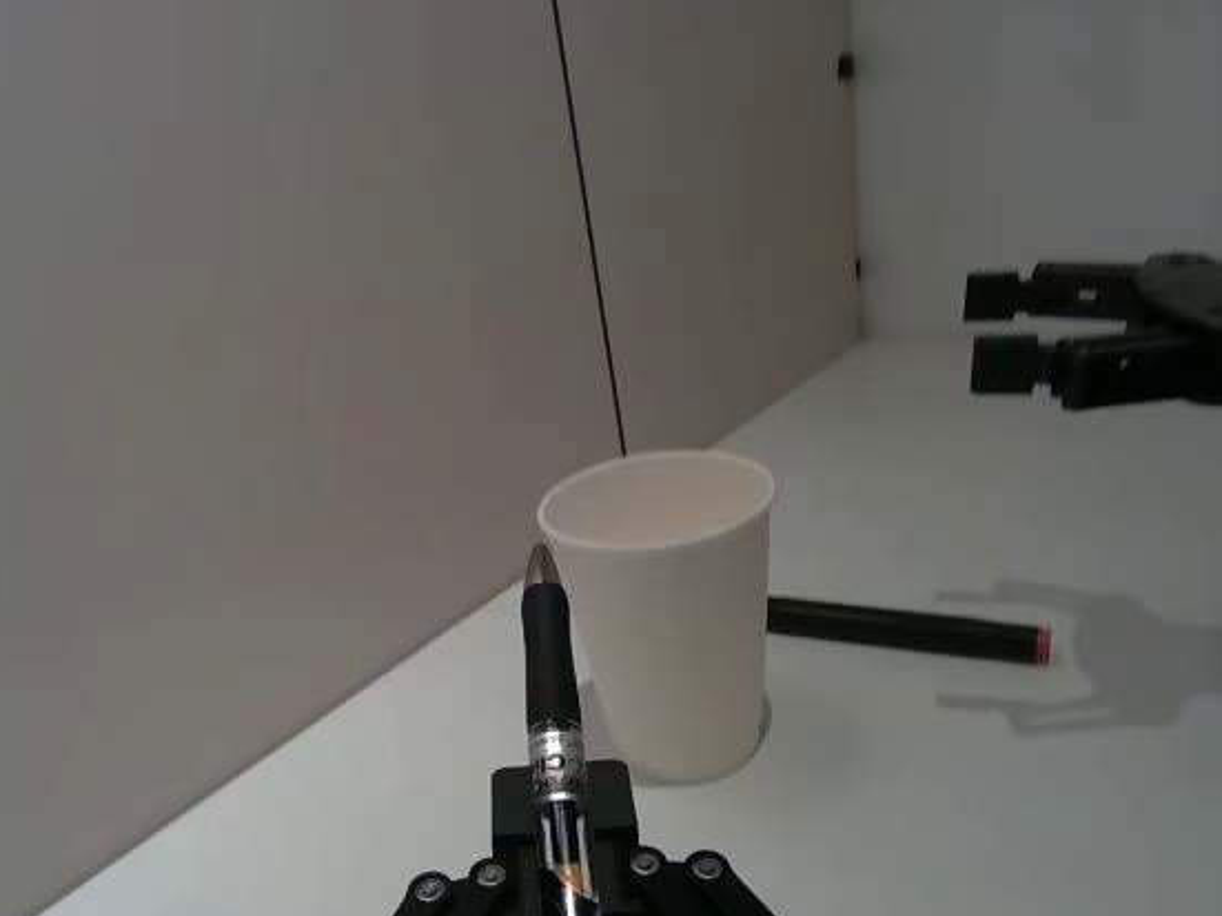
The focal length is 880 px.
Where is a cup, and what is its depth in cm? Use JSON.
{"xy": [664, 613], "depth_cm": 29.8}
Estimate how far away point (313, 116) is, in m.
0.39
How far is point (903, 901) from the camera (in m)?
0.28
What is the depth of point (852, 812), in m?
0.31
